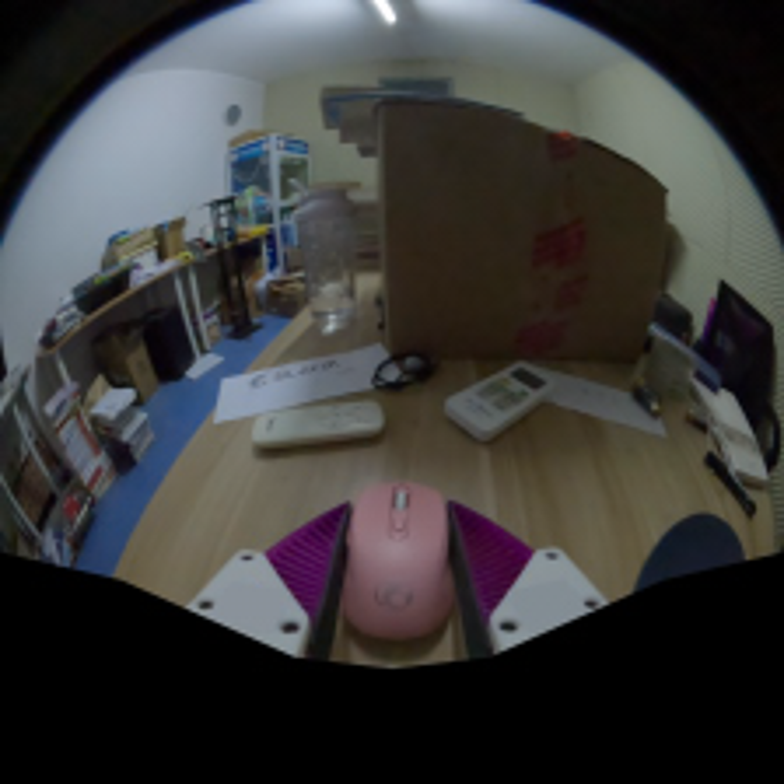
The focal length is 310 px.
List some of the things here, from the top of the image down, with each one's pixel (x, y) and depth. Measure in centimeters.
- clear plastic bottle: [323, 222], 36.3 cm
- large cardboard box: [505, 236], 28.4 cm
- white paper sheet: [285, 386], 33.9 cm
- white air conditioner remote: [488, 407], 27.3 cm
- white paper sheet: [621, 407], 29.1 cm
- white remote control: [341, 421], 26.8 cm

